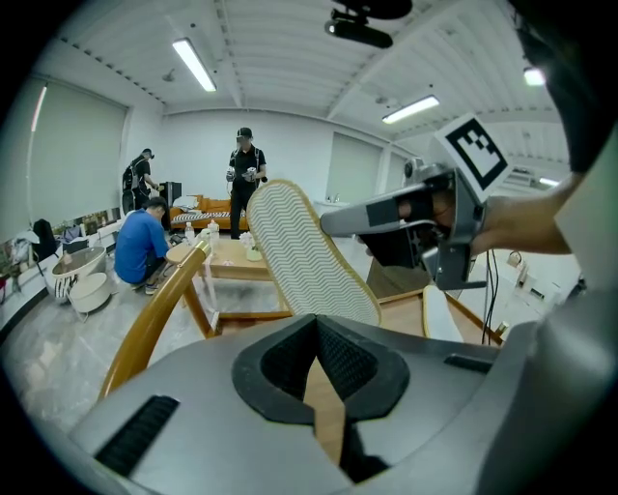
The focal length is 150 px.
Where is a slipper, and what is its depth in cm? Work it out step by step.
Location: (309, 256)
Edges: (276, 285), (334, 245)
Size in the image = √((334 − 276)² + (285 − 245)²) = 70 px
Real size ≈ 7.4 cm
Depth = focal length × real size / size in the image = 150 × 7.4 / 70 = 15.9 cm
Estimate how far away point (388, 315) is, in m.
0.308
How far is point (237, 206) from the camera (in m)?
1.828
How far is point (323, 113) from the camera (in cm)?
249.8
